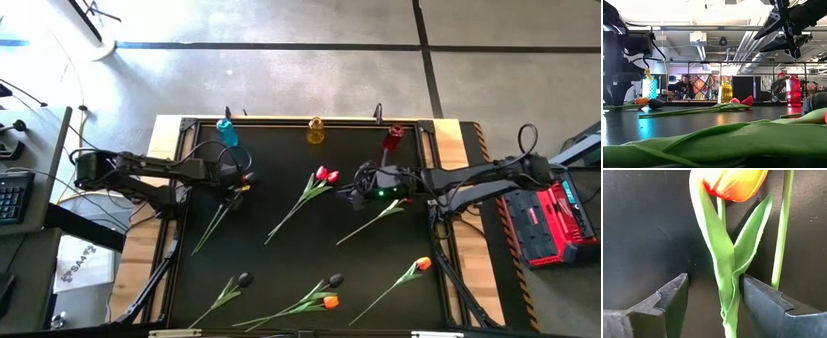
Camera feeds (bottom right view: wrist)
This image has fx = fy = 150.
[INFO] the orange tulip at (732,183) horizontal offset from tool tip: right by 0.4cm
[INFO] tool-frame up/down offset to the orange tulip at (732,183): up by 6.3cm
